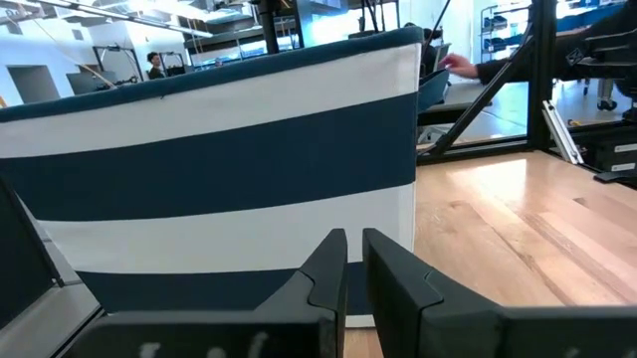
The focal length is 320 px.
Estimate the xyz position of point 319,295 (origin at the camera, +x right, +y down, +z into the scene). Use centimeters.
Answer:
(0.0, 2.2, 6.3)

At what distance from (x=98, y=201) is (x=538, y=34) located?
78.1 centimetres

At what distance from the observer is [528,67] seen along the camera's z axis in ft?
2.190

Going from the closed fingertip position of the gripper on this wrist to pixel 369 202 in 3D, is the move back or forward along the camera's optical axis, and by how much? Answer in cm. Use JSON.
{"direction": "forward", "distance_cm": 14.5}

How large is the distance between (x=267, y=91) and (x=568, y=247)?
39.3 cm

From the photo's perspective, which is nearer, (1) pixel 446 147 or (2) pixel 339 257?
(2) pixel 339 257

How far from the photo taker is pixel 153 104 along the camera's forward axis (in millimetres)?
225

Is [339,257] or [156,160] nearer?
[339,257]

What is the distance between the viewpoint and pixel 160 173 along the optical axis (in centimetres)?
24.5

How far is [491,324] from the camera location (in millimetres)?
39

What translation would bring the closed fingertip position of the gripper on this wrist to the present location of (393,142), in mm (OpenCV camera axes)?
(42, -48, 122)

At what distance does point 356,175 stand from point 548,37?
25.11 inches

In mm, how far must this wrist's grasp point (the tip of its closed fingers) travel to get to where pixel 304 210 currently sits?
150

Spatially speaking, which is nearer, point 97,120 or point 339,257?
point 339,257

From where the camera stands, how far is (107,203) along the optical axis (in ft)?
0.849

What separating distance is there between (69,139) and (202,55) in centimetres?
434.8

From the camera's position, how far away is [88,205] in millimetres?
260

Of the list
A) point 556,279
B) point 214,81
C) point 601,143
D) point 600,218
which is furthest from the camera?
point 601,143

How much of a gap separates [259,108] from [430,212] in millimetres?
381

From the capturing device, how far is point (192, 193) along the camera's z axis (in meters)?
0.255

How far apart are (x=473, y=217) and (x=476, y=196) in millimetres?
78

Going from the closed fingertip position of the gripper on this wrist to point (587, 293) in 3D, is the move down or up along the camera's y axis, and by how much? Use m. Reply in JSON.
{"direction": "down", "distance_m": 0.089}

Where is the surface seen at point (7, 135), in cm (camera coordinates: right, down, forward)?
(-23.0, -3.5, 23.4)

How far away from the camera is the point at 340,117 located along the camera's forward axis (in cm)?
22.5

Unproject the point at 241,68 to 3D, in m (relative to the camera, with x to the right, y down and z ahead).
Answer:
(-0.053, -0.076, 0.212)

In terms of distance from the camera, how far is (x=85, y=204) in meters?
0.260

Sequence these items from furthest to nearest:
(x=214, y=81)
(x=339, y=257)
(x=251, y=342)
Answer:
(x=214, y=81)
(x=339, y=257)
(x=251, y=342)
